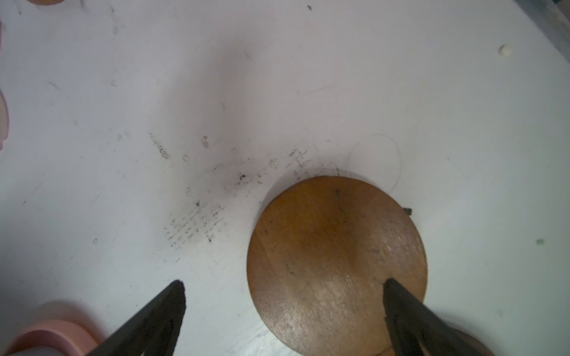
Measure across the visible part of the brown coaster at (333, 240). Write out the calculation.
Actual span ≈ 10.9 cm
Opposite edges: (246, 265), (427, 265)
Span in pixels = 427 - 246 = 181 px
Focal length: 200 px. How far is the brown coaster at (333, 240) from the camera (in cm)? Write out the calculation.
Depth = focal length × actual span / span in pixels = 200 × 10.9 / 181 = 12.0 cm
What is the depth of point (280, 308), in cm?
12.7
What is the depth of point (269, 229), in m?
0.125
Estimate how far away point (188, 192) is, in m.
0.139
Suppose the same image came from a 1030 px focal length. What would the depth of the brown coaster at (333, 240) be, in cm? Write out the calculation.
Depth = focal length × actual span / span in pixels = 1030 × 10.9 / 181 = 62.0 cm
